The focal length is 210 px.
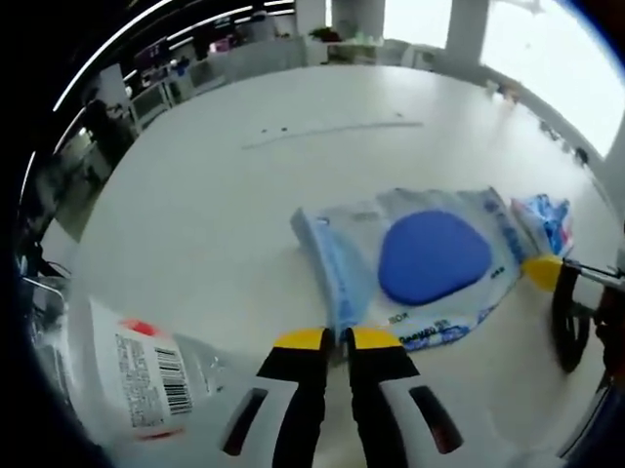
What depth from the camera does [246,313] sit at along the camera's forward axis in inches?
5.40

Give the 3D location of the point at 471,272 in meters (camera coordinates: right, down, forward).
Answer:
(0.112, 0.026, 0.140)

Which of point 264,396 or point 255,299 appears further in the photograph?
point 255,299

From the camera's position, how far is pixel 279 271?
15.5 centimetres

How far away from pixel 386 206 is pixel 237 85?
71.7 centimetres

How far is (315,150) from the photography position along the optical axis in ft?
0.790

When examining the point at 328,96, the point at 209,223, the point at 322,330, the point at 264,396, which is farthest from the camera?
the point at 328,96

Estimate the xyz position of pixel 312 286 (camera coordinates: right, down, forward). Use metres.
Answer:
(-0.015, 0.033, 0.149)

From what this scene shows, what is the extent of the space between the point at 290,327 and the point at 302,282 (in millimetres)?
35

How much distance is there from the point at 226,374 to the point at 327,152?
9.78 inches

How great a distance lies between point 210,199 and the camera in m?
0.201

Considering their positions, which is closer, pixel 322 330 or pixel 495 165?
pixel 322 330

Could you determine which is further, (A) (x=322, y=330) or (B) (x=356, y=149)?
(B) (x=356, y=149)

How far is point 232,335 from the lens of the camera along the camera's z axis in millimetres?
127

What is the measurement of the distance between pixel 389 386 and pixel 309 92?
0.512m

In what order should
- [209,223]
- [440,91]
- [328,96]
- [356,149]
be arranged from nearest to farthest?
1. [209,223]
2. [356,149]
3. [328,96]
4. [440,91]

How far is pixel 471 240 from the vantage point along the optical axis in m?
0.156

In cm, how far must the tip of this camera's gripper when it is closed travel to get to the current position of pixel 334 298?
1.4

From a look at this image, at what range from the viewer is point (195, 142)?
284 mm

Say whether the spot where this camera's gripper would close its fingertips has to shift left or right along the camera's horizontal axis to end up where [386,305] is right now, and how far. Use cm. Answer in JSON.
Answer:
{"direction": "right", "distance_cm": 3.9}

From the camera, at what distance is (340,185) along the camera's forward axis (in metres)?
0.205

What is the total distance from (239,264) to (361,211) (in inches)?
4.35

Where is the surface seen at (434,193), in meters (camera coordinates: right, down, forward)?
(0.099, -0.046, 0.183)

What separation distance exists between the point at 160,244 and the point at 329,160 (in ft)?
0.715

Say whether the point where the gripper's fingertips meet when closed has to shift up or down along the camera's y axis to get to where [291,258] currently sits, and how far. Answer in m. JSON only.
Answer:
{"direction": "up", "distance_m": 0.036}

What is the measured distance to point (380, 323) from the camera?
126 mm

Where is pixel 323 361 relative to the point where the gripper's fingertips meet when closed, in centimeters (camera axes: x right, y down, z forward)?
(-0.2, 0.3, -4.3)
